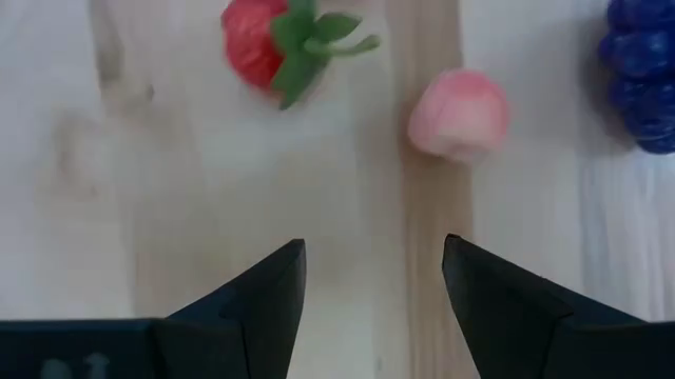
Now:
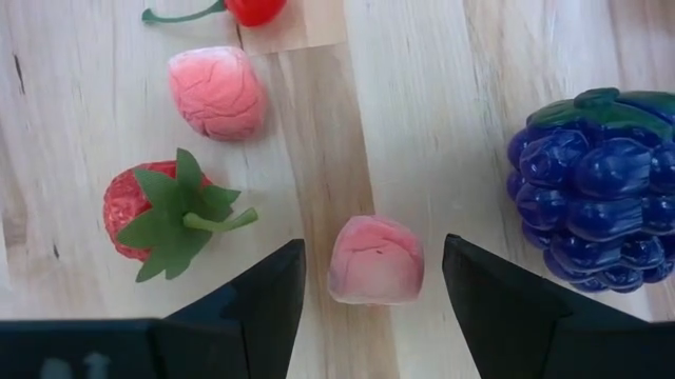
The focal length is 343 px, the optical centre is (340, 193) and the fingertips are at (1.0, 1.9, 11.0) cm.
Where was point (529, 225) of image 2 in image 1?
[627, 73]
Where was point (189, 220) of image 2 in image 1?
[308, 46]
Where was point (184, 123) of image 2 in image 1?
out of view
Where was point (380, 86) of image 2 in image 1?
out of view
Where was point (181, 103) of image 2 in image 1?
out of view
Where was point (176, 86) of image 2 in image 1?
out of view
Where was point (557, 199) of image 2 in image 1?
[661, 42]
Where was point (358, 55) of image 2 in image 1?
out of view
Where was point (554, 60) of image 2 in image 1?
out of view
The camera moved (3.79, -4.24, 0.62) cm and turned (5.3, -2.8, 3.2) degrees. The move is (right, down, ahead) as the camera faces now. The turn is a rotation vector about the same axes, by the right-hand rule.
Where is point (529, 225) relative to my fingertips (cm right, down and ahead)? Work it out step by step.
Match in image 1: (627, 73)
Lens distortion: small
Without the rotation = (627, 73) rotated by (-5.3, 2.8, -3.2) degrees = (641, 87)
Disparity in y = 87 - 225 = -138 px
Pixels from centre = 87 - 193 = -106 px
Depth = (focal length × move down - pixels from centre × move ahead) / disparity = (343 × (-4.24) - (-106) × 0.62) / (-138) = (-1454.32 - (-65.72)) / (-138) = -1388.6 / (-138) = 10.1 cm
Right of the camera = (x - centre x) × depth / focal length = (529 - 340) × 10.1 / 343 = 5.6 cm
Down from the camera = (y - centre y) × depth / focal length = (225 - 193) × 10.1 / 343 = 0.9 cm
Offset = (right, down, depth) - fingertips = (5.6, 0.9, 10.1) - (1.0, 1.9, 11.0) = (4.6, -1.0, -0.9) cm
Is that point where the fingertips would close? maybe
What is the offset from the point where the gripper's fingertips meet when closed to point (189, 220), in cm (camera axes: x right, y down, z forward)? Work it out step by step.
Match in image 1: (308, 46)
Lens distortion: small
Without the rotation = (308, 46) rotated by (-5.3, 2.8, -3.2) degrees = (319, 84)
Disparity in y = 84 - 220 = -136 px
Pixels from centre = 84 - 193 = -109 px
Depth = (focal length × move down - pixels from centre × move ahead) / disparity = (343 × (-4.24) - (-109) × 0.62) / (-136) = (-1454.32 - (-67.58)) / (-136) = -1386.74 / (-136) = 10.2 cm
Right of the camera = (x - centre x) × depth / focal length = (189 - 340) × 10.2 / 343 = -4.5 cm
Down from the camera = (y - centre y) × depth / focal length = (220 - 193) × 10.2 / 343 = 0.8 cm
Offset = (right, down, depth) - fingertips = (-4.5, 0.8, 10.2) - (1.0, 1.9, 11.0) = (-5.5, -1.1, -0.8) cm
Is that point where the fingertips would close? no
